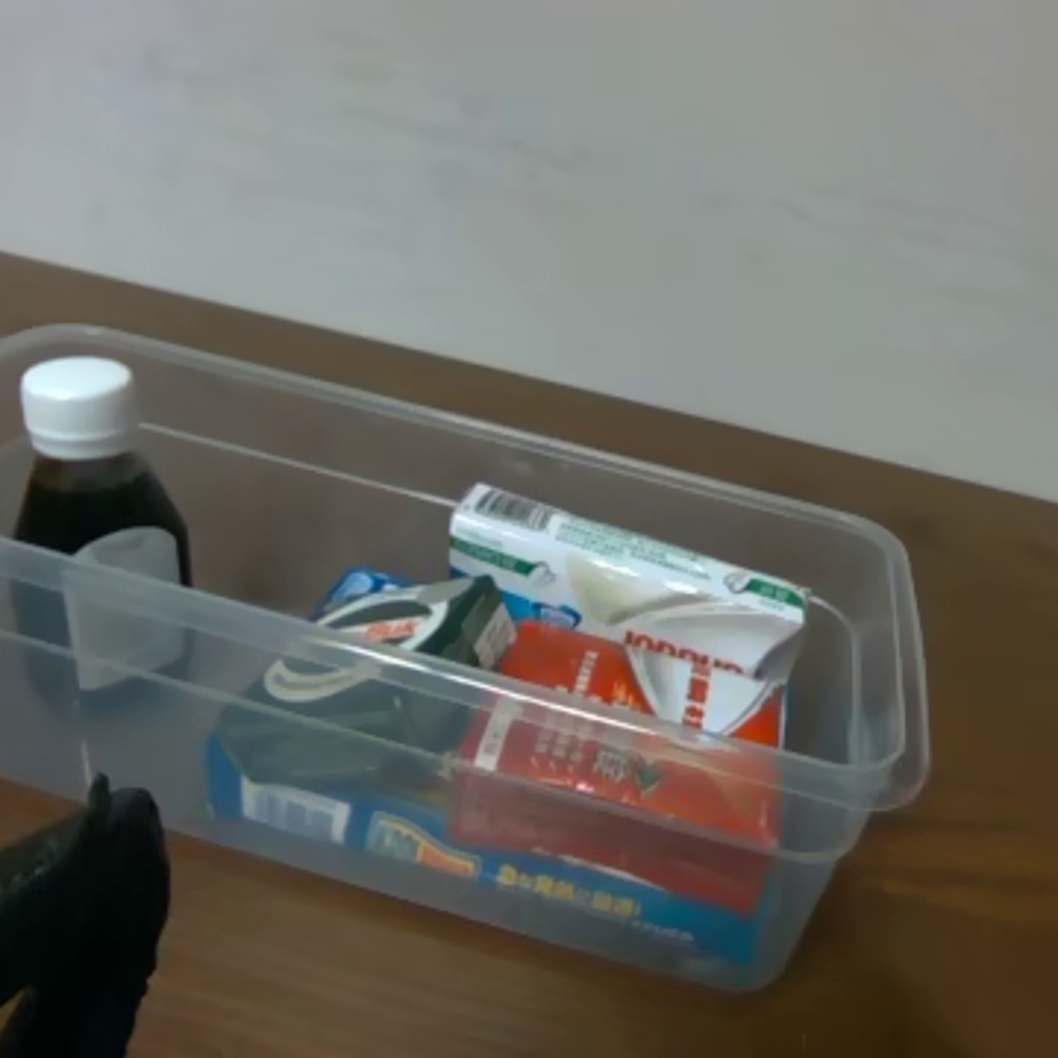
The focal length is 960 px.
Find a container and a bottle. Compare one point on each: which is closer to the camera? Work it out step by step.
Container: pixel (321, 471), depth ≈ 35.1 cm
Bottle: pixel (98, 515), depth ≈ 28.5 cm
Compare the depths: 28.5 < 35.1
Closer: bottle
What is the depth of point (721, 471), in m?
0.552
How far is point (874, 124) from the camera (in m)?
0.513
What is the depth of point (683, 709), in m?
0.276
